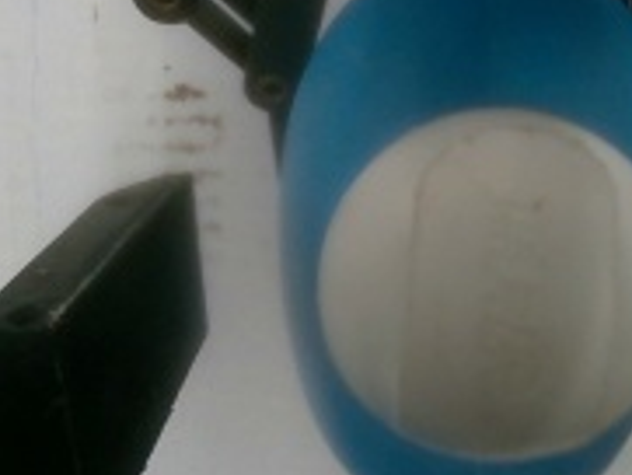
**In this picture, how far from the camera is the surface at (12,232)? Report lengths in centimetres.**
The camera is separated from the surface at (12,232) by 32.8 centimetres.

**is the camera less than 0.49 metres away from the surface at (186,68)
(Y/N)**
Y

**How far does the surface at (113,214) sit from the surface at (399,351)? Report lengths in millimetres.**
As the crow flies, the surface at (399,351) to the surface at (113,214) is 44 millimetres.

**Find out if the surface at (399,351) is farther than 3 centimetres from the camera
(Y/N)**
Y

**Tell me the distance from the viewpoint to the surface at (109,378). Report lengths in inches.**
The range from the camera to the surface at (109,378) is 3.2 inches.

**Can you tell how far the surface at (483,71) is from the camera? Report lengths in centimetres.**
In camera coordinates, the surface at (483,71) has a depth of 8.0 centimetres.

